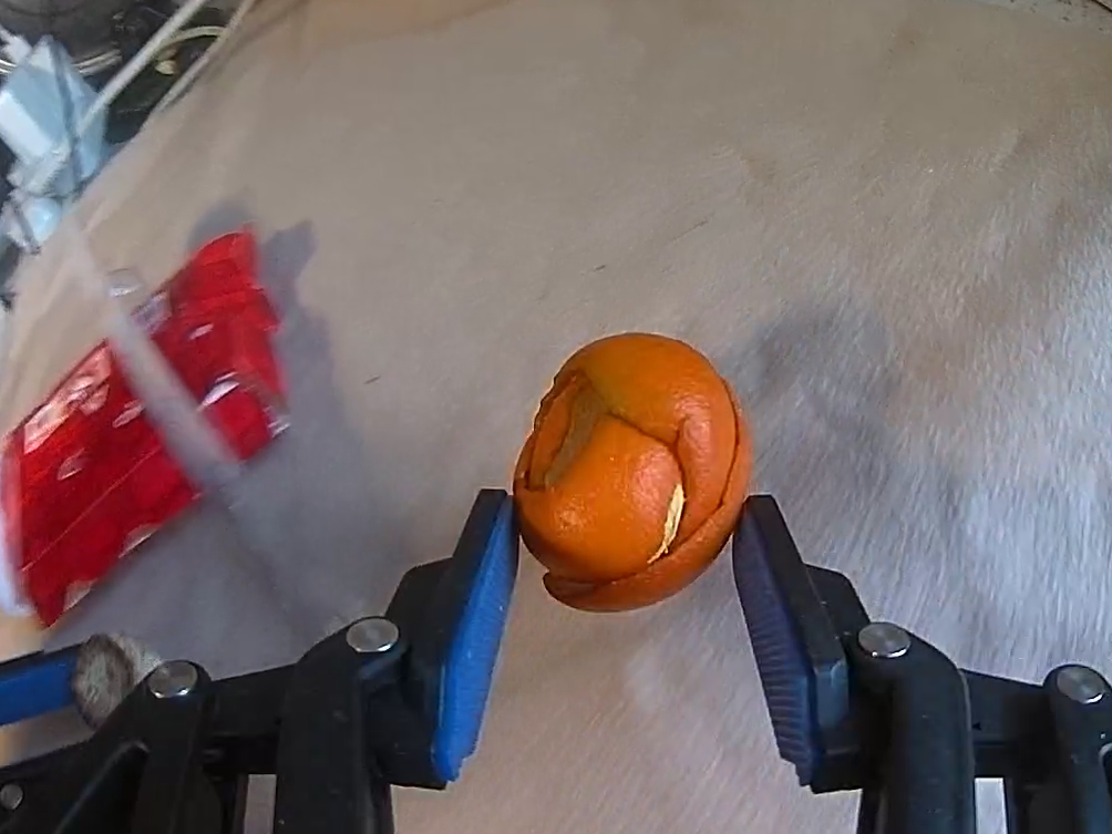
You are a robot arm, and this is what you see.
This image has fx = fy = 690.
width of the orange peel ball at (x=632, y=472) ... 4 centimetres
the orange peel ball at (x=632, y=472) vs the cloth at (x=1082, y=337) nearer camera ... the orange peel ball
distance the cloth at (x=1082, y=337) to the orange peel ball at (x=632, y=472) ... 13 centimetres
